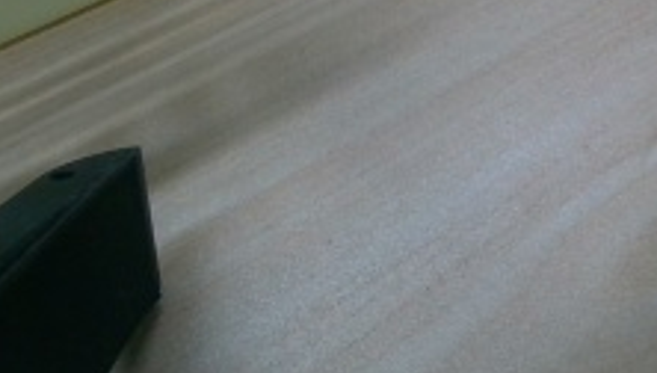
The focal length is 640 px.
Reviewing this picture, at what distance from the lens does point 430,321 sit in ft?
0.31

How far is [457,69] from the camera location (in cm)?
11.4

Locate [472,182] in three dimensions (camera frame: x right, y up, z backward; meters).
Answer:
(0.024, 0.001, -0.103)

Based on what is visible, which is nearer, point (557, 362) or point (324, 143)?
point (557, 362)

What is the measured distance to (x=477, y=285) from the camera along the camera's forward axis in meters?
0.10

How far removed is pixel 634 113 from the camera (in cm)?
10.6

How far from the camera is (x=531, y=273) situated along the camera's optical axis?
3.77 inches

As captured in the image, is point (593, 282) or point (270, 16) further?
point (270, 16)

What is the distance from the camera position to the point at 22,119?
0.387 ft

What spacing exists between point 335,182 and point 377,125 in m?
0.01

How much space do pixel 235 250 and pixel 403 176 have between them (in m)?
0.03

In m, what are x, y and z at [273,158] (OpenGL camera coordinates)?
(-0.009, 0.005, -0.109)

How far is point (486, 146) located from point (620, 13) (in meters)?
0.04

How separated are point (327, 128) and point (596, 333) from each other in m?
0.05

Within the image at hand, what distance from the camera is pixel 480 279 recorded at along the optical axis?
0.10 meters

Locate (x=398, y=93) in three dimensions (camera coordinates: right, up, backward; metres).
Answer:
(0.013, 0.017, -0.113)

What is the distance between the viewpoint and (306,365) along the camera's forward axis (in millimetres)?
94

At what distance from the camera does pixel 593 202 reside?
0.327 feet

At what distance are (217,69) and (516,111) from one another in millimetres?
54

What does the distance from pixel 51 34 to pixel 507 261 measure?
0.307 ft

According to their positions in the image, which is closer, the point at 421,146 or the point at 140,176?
the point at 140,176
